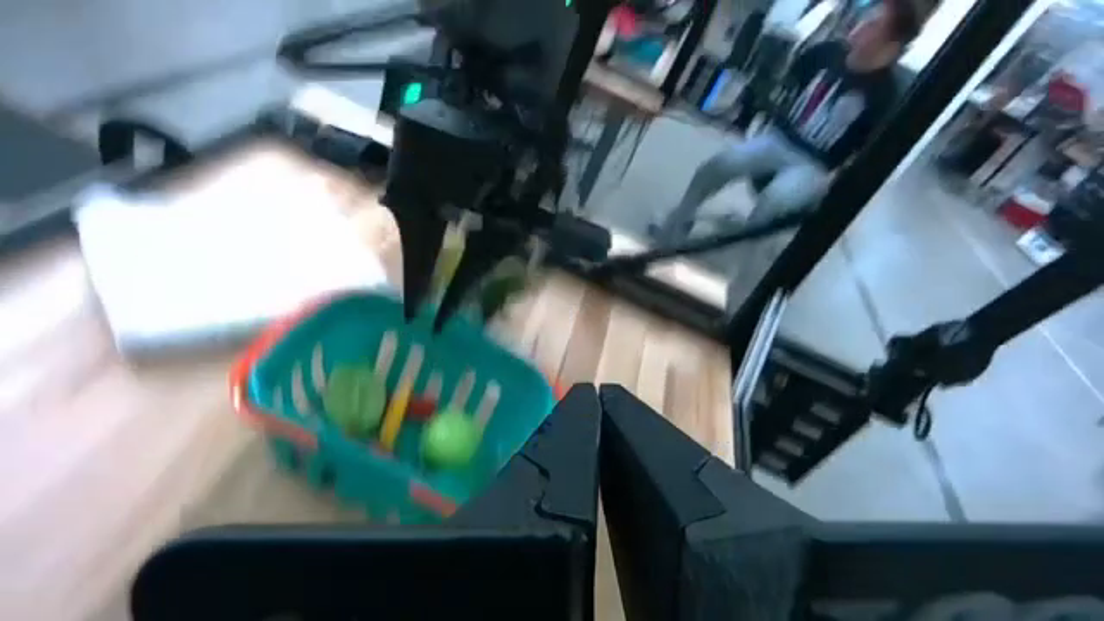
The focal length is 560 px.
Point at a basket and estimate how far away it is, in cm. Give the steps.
Position in the image: (328, 337)
Edge pixels: (313, 485), (436, 334)
Apparent size = sqrt((436 - 313)^2 + (485 - 334)^2) = 195 px
Real size ≈ 15.7 cm
Distance = focal length * real size / apparent size = 560 * 15.7 / 195 = 45.1 cm
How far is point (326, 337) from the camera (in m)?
0.478
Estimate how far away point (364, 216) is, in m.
0.715
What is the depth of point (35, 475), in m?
0.372
